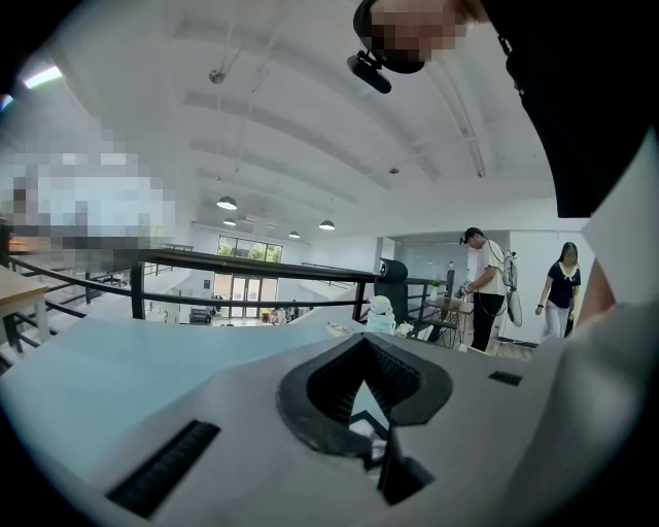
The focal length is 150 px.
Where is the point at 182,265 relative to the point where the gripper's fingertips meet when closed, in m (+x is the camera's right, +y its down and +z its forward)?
(-0.678, -0.025, 0.460)

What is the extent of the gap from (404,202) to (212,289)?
7885 millimetres

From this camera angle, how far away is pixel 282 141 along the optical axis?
3.016 meters

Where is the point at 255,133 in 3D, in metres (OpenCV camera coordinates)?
(-1.563, -2.814, 2.704)

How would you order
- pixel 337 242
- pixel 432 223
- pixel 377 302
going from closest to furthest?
pixel 377 302
pixel 432 223
pixel 337 242

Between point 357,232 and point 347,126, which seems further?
point 357,232

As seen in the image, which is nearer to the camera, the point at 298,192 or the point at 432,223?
the point at 432,223

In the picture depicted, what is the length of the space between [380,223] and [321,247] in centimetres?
266.7

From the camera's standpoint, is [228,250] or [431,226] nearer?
[431,226]

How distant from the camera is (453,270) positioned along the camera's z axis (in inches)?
115.56

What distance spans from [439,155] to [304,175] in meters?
3.584

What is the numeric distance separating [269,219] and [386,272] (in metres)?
6.548

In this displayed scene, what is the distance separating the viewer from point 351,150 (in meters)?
3.238

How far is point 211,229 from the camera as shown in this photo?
5.597 meters

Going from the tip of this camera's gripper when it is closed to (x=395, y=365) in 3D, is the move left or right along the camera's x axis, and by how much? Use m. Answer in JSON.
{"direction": "right", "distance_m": 0.023}

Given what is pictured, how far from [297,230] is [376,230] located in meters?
3.505

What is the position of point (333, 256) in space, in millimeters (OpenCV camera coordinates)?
(284, -96, 6241)

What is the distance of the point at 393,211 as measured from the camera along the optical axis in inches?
176.69

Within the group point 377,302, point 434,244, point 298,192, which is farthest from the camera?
point 298,192

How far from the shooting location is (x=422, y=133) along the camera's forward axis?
2194mm

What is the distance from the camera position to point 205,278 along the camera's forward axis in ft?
17.742

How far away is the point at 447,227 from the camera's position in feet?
10.628

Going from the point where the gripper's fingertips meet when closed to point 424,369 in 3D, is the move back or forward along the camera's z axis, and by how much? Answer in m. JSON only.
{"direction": "back", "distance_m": 0.061}

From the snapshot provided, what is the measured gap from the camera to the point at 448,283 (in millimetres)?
2817

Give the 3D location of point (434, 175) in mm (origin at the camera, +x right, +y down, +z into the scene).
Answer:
(2790, -2169, 3232)

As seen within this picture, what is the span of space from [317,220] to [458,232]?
5.248m

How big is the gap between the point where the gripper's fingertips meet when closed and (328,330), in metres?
0.593
